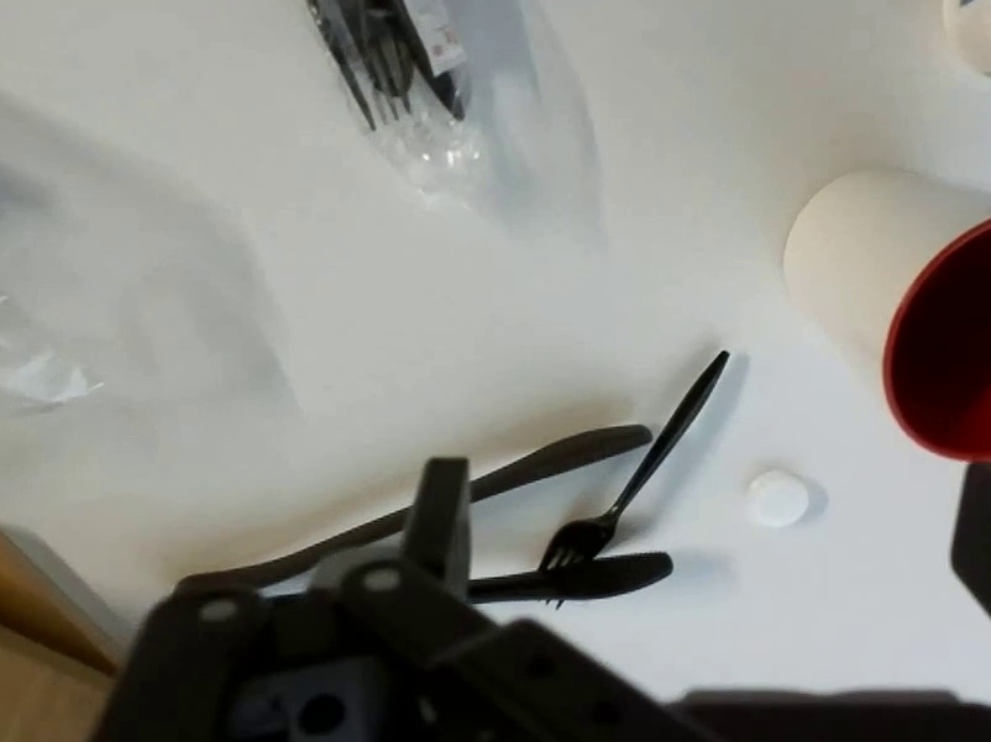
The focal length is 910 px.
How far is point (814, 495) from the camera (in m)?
0.44
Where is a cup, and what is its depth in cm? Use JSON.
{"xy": [970, 294], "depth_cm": 35.9}
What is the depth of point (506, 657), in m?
0.09
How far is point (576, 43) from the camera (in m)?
0.34
